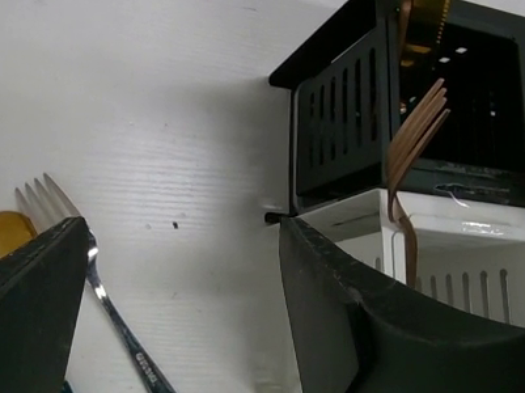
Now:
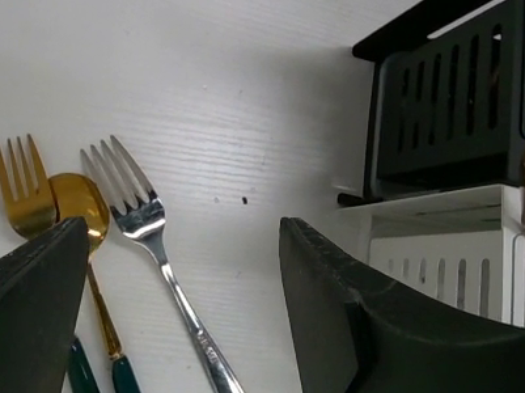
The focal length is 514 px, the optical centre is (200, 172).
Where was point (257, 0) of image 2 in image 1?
[176, 41]
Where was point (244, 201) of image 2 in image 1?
[174, 226]
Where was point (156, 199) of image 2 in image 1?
[88, 230]
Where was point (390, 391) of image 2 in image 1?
on the gripper
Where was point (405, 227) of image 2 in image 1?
hidden
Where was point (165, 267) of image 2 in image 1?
[101, 293]
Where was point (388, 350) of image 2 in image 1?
on the gripper
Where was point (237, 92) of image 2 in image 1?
[162, 125]
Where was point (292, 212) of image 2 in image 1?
[222, 233]
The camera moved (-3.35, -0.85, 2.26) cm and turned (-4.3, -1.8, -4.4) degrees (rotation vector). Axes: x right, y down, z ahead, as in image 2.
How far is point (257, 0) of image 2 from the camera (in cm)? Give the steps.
Same point in image 1: (176, 41)
Lens distortion: small
With the camera's turn undone = (176, 41) rotated by (4.3, 1.8, 4.4) degrees = (204, -2)
Disparity in x = 204 - 257 = -53 px
Pixels from centre = 204 - 200 = 4 px
Depth = (focal length · move right - pixels from centre · move ahead) / disparity = (514 · (-3.35) - 4 · 2.26) / (-53) = (-1721.9 - 9.04) / (-53) = -1730.94 / (-53) = 32.7 cm
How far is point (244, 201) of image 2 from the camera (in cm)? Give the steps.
Same point in image 1: (174, 226)
Lens distortion: small
With the camera's turn undone = (174, 226) rotated by (4.3, 1.8, 4.4) degrees = (188, 186)
Disparity in x = 188 - 244 = -56 px
Pixels from centre = 188 - 200 = -12 px
Depth = (focal length · move right - pixels from centre · move ahead) / disparity = (514 · (-3.35) - (-12) · 2.26) / (-56) = (-1721.9 - (-27.12)) / (-56) = -1694.78 / (-56) = 30.3 cm
